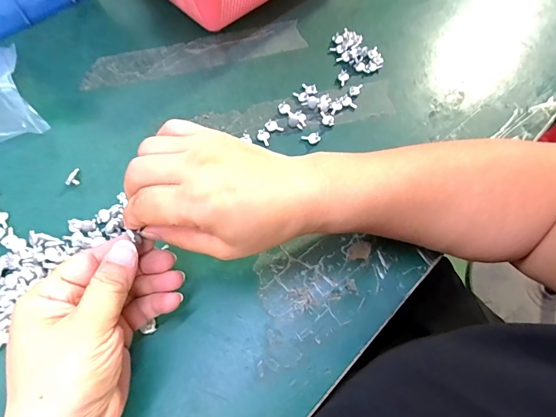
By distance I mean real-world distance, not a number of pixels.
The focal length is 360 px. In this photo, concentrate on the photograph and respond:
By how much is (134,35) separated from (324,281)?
330 mm

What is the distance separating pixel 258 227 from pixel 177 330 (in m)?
0.11

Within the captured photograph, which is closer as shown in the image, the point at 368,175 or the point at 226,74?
the point at 368,175

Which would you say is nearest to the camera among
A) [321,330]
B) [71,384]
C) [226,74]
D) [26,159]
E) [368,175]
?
[71,384]

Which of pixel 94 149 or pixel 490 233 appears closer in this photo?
pixel 490 233

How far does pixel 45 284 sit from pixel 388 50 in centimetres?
37.3

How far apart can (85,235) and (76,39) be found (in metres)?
0.24

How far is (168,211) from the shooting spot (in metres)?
0.20

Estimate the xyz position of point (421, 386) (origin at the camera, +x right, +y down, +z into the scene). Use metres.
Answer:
(0.080, 0.100, 0.205)

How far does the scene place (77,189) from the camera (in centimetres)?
31.0

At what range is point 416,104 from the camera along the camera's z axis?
1.181 feet

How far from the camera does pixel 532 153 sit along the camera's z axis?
24.8cm

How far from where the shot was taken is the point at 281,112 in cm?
34.7

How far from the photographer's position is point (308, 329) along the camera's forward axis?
26.2cm

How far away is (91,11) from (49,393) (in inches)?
15.91

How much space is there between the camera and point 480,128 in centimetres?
34.5

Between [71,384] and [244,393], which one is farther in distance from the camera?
[244,393]

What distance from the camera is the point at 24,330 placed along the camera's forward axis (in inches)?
7.32

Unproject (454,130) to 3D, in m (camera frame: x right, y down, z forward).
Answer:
(0.168, -0.074, 0.347)

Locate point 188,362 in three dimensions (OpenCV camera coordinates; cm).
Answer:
(-6.2, 10.7, 25.2)

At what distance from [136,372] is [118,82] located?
27.2cm

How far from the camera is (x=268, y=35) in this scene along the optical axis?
39.6 centimetres

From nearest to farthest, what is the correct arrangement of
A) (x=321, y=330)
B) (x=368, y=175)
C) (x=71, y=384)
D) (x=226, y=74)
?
1. (x=71, y=384)
2. (x=368, y=175)
3. (x=321, y=330)
4. (x=226, y=74)
